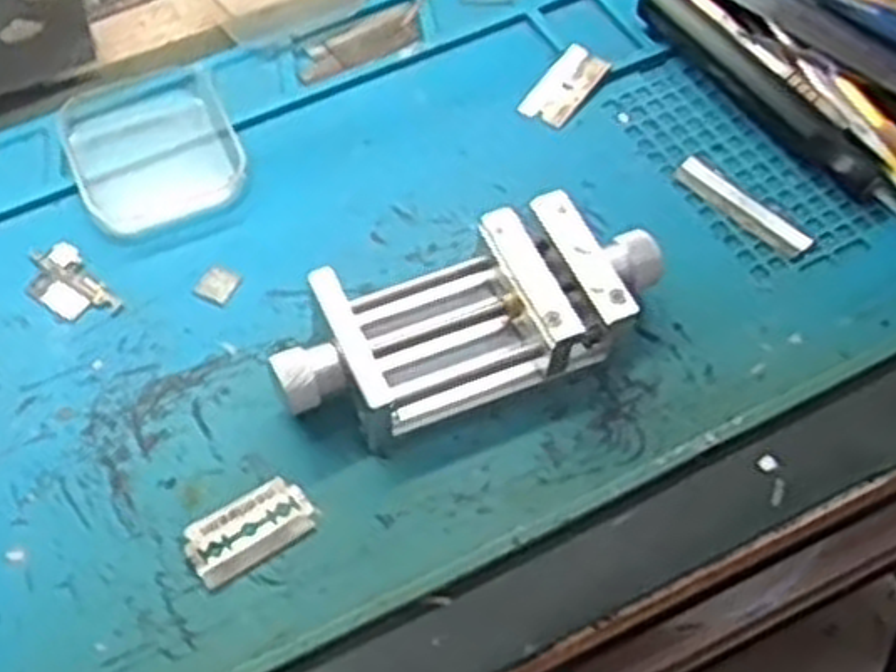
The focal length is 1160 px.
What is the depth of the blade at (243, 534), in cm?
37.1
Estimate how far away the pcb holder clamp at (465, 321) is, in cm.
39.0
